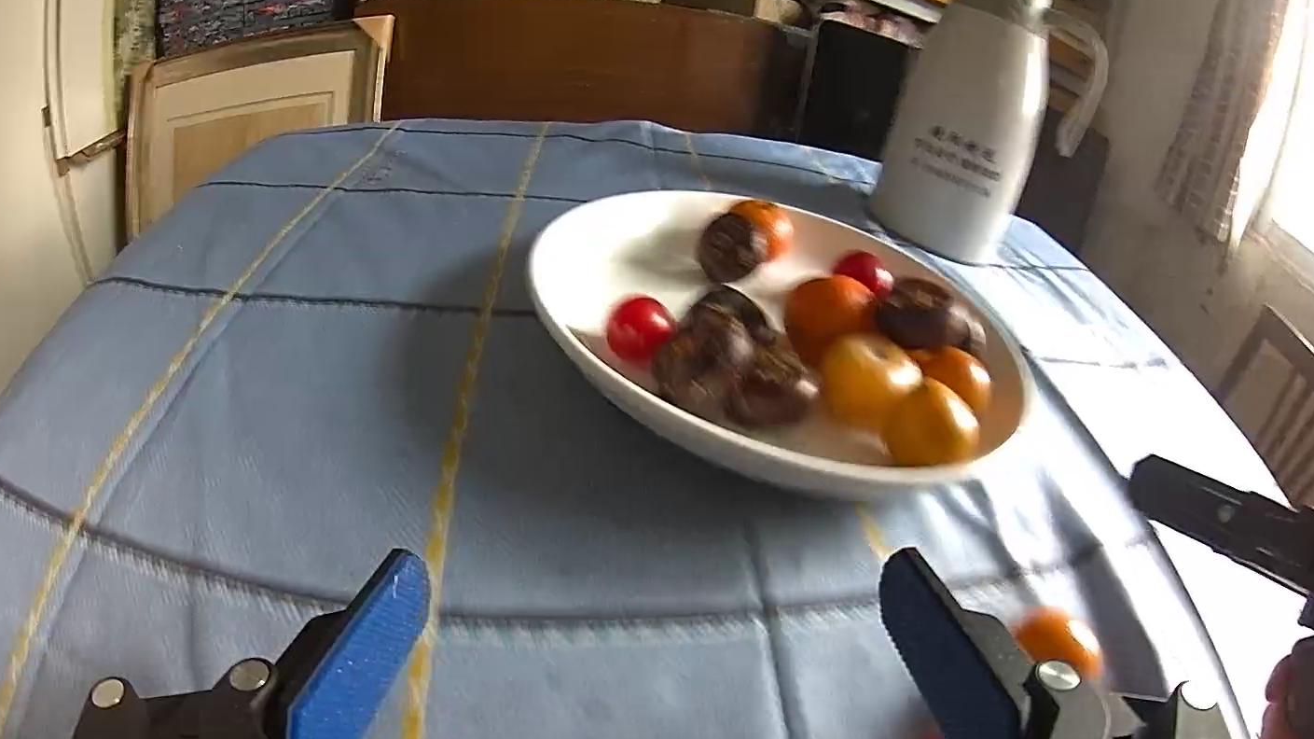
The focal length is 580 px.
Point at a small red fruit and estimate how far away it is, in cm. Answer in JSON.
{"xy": [643, 326], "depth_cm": 23.0}
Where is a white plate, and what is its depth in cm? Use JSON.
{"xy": [612, 249], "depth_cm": 31.4}
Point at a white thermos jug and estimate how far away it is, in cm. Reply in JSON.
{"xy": [959, 152], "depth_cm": 41.4}
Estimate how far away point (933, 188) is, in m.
0.44
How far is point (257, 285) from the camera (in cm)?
26.8
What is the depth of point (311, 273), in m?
0.28
